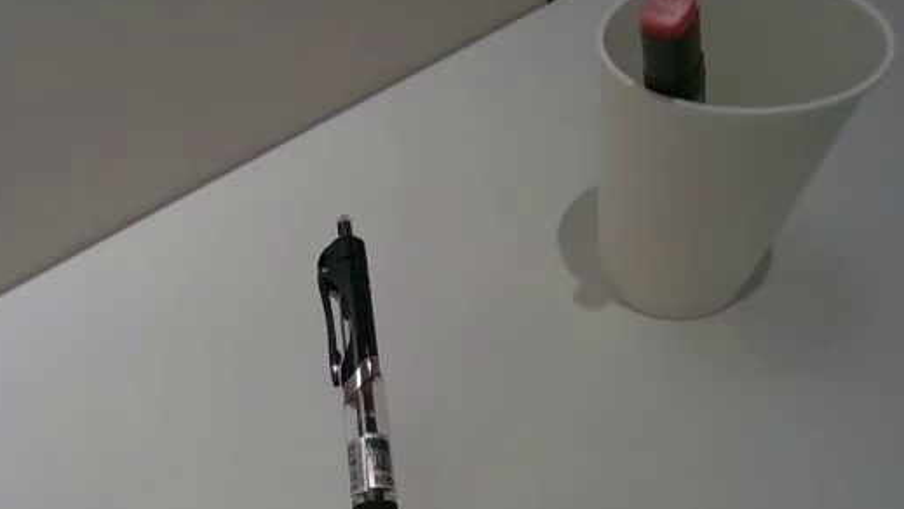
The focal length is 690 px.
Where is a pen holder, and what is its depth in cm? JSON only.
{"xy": [716, 168], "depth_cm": 21.8}
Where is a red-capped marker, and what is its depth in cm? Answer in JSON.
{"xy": [671, 42], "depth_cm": 18.8}
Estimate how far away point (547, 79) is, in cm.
40.6
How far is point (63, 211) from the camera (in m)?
0.360
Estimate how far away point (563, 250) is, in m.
0.322
